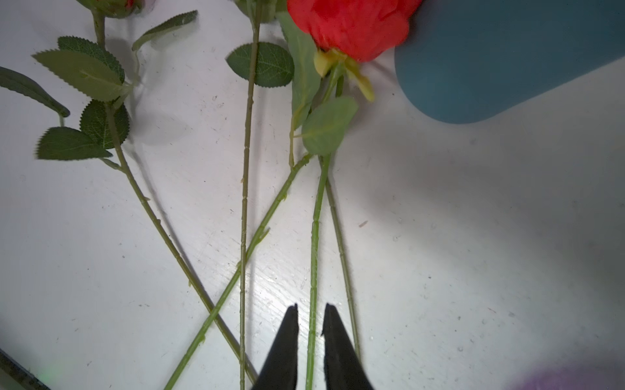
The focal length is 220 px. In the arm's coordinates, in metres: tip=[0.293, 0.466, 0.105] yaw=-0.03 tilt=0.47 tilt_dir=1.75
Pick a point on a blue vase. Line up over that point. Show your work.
Blue vase: at (482, 54)
Where the gripper would land: (320, 254)
Offset right in the image ≈ 0.081 m
Offset up in the image ≈ 0.109 m
Image right, in the arm's axes = (cos(yaw), sin(yaw)) = (cos(-0.03), sin(-0.03)) = (1.000, -0.030)
Image up, in the arm's axes = (-sin(yaw), cos(yaw)) = (0.030, 1.000)
Move = offset right × image right + offset up × image up = 0.081 × (1.000, -0.030) + 0.109 × (0.030, 1.000) = (0.084, 0.107) m
Goal = tip + move = (0.293, 0.466) + (0.084, 0.107) = (0.377, 0.573) m
Length of the move = √(0.084² + 0.107²) = 0.136 m
Already lined up (within 0.02 m)? 0.136 ≥ 0.02, so no
